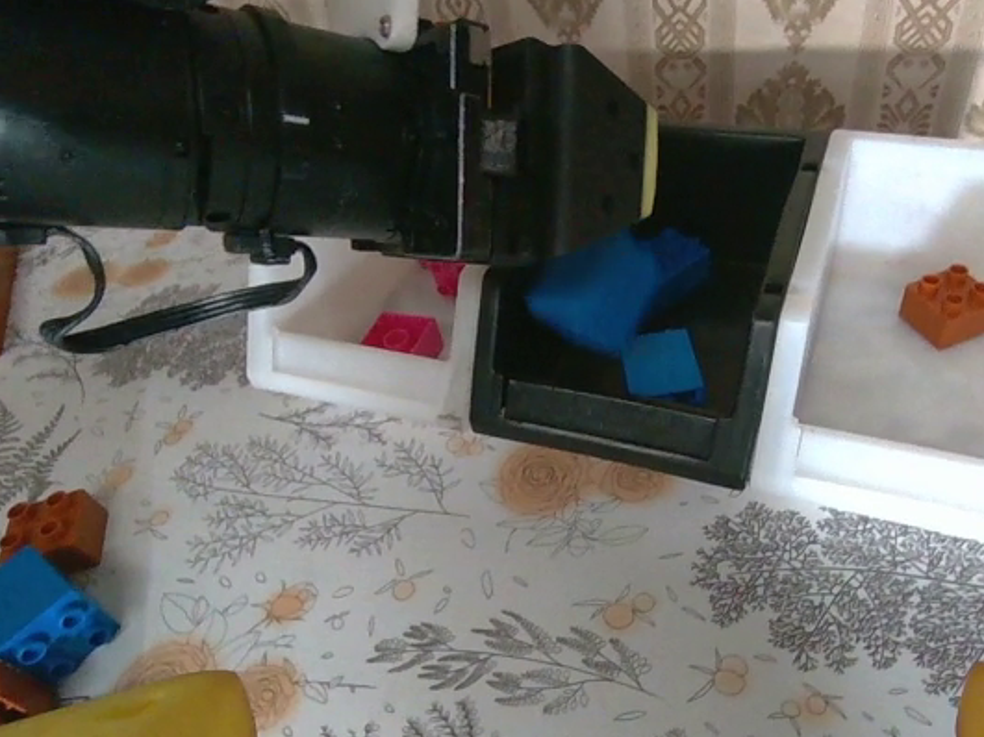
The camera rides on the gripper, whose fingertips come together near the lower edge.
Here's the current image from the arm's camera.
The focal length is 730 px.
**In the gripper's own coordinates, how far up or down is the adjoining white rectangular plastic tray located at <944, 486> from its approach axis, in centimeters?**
Down: 5.5 cm

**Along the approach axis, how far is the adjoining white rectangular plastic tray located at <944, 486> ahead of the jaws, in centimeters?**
15.3 cm

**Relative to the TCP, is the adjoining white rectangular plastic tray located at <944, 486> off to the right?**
Yes

